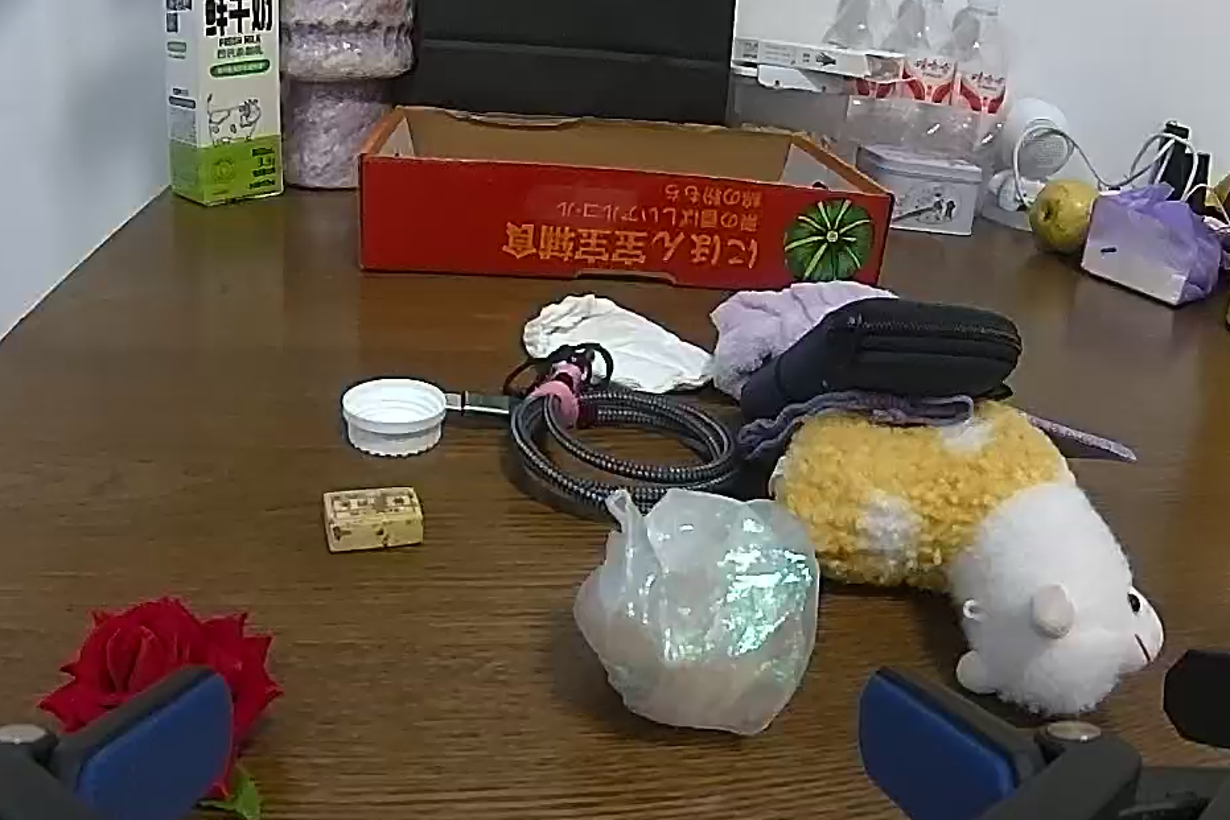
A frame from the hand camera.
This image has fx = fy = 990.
Q: If the robot turned its wrist camera as little as possible so that the yellow-and-white plush toy ended up dead centre, would it turn right or left?
A: Right
Q: Consider two statements: the yellow-and-white plush toy is to the right of the white bottle cap at (x=395, y=416), and the yellow-and-white plush toy is to the left of the white bottle cap at (x=395, y=416). Which statement holds, the second claim or the first claim?
A: The first claim
